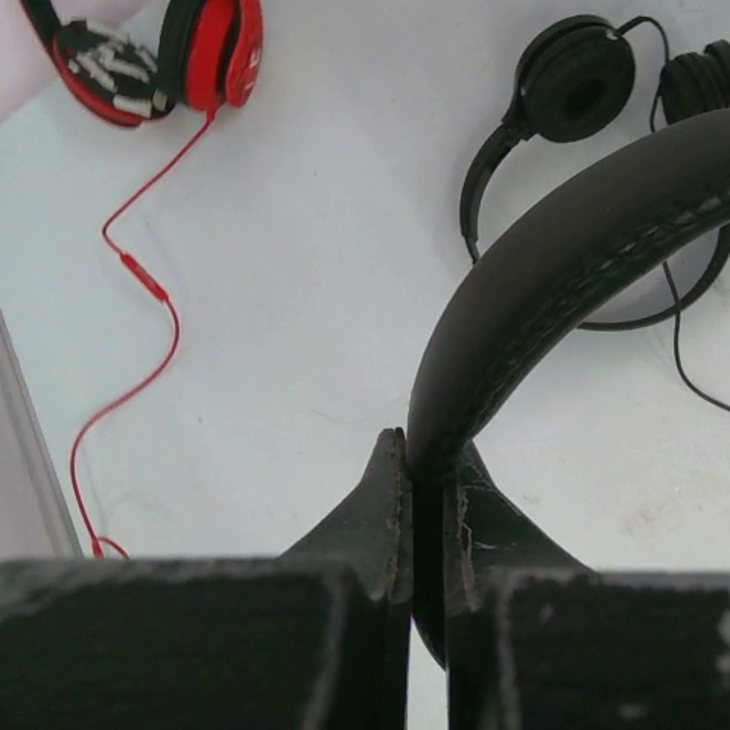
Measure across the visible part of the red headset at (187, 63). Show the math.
Actual size ≈ 14.3 cm
Edge pixels: (55, 63), (259, 63)
Size in pixels = 259 − 55 = 204 px
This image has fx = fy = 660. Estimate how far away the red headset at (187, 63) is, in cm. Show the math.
Distance = focal length × actual size / size in pixels = 660 × 14.3 / 204 = 46.3 cm
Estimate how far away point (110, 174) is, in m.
0.534
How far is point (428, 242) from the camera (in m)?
0.444
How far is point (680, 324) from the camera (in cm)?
39.0
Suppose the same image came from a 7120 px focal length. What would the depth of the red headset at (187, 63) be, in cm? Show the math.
Distance = focal length × actual size / size in pixels = 7120 × 14.3 / 204 = 499.1 cm
